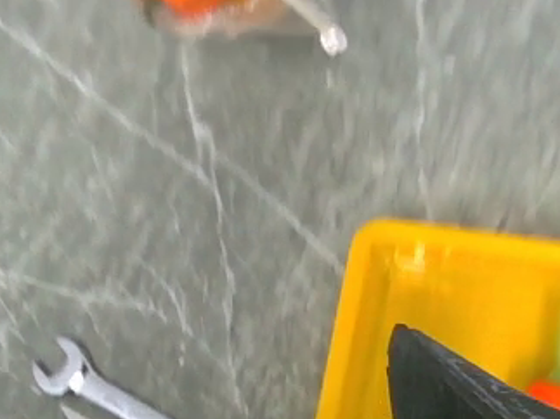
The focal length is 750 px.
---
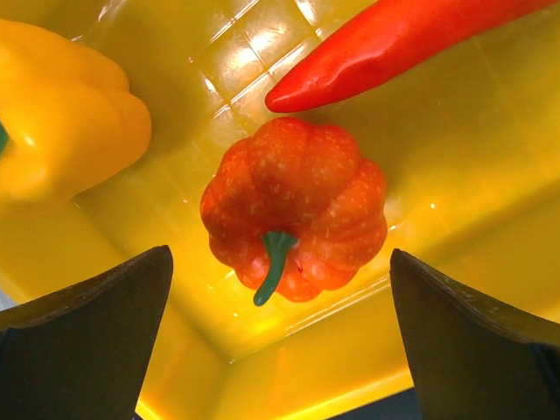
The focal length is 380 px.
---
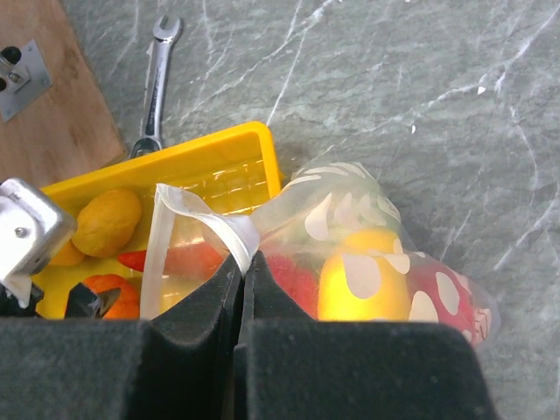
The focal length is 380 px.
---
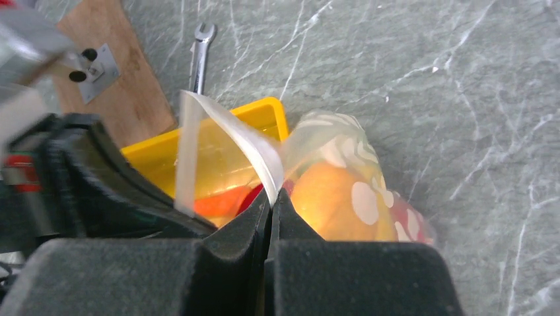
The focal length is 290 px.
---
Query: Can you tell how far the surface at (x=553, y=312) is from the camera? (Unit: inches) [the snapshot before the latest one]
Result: About 13.3 inches
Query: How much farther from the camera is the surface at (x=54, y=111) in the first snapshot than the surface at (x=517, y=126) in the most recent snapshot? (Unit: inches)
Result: 10.6 inches
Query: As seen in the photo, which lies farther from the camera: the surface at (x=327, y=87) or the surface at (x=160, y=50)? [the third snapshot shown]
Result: The surface at (x=160, y=50)
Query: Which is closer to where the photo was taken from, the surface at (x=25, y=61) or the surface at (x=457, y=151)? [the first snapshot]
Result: The surface at (x=457, y=151)
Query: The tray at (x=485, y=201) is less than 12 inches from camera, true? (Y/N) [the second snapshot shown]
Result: Y
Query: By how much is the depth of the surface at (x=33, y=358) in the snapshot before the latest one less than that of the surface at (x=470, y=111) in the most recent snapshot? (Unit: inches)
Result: 13.2 inches
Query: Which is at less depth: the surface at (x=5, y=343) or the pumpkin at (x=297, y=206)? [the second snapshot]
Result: The surface at (x=5, y=343)
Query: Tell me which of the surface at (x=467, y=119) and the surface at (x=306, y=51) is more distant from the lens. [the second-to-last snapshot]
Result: The surface at (x=306, y=51)
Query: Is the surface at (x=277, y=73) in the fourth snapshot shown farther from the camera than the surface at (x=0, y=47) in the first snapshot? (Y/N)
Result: N
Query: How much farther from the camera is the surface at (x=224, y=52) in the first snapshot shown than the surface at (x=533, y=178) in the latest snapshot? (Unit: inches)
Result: 10.3 inches
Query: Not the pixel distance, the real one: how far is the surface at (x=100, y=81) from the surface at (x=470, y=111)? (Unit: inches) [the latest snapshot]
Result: About 25.6 inches
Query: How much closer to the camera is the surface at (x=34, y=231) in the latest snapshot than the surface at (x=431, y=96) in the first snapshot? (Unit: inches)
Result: 15.2 inches
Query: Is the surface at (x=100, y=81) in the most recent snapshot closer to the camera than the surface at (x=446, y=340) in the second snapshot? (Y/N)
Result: N
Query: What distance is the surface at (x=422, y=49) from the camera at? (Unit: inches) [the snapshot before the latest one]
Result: About 16.3 inches
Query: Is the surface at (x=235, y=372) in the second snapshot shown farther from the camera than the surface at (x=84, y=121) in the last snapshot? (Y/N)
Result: Y
